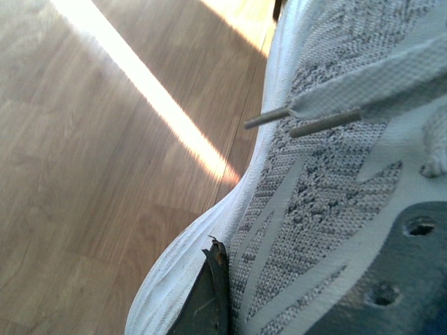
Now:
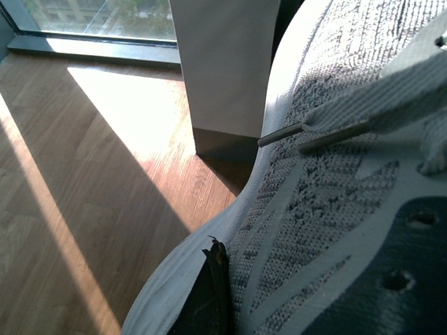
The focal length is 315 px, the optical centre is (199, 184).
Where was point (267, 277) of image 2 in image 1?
on the gripper
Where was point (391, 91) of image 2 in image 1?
on the gripper
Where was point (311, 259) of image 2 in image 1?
on the gripper
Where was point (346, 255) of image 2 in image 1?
on the gripper
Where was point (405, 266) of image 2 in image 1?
on the gripper
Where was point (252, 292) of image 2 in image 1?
on the gripper
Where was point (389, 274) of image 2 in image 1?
on the gripper
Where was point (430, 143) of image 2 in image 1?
on the gripper
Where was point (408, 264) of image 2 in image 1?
on the gripper
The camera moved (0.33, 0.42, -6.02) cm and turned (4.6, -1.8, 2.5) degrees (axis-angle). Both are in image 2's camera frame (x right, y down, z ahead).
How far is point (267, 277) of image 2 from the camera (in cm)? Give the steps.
Same point in image 1: it moves with the camera, so can't triangulate
Estimated depth ≈ 7.6 cm
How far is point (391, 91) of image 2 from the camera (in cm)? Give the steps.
Same point in image 1: it moves with the camera, so can't triangulate
Estimated depth ≈ 7.6 cm
